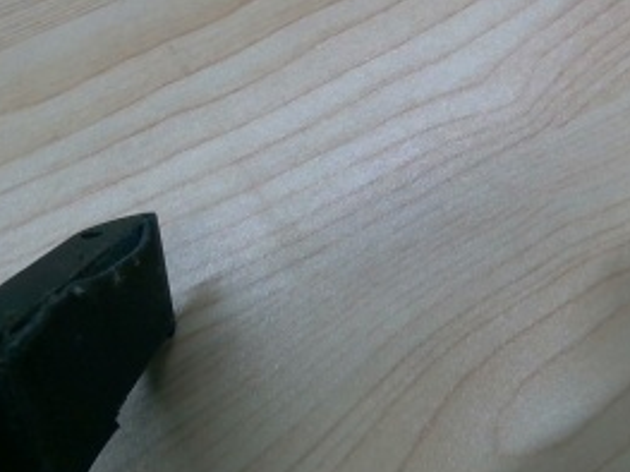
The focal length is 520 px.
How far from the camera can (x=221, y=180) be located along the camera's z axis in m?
0.11

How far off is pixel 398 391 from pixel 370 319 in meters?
0.01

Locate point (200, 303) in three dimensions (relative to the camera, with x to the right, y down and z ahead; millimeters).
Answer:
(-22, 13, 105)

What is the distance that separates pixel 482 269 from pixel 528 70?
48 millimetres

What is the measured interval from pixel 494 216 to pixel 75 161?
0.293 feet

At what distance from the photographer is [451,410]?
9.0cm

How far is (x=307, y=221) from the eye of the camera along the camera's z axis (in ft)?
0.35

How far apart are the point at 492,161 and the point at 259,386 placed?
6.4 centimetres

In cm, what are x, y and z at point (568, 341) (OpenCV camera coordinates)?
(4.7, 2.0, 9.1)

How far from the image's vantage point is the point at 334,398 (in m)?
0.09

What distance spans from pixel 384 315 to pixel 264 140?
0.147ft

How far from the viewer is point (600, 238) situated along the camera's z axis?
0.10m

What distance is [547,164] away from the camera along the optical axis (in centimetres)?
10.3

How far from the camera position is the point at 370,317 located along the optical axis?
9.8 centimetres

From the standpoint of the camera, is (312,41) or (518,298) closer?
(518,298)

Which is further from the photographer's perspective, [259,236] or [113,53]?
[113,53]

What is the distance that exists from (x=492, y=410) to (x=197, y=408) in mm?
54

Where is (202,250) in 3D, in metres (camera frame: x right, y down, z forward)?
(-0.022, 0.003, 0.108)

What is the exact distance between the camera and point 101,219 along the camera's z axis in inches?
4.51

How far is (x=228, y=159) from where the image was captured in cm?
11.2
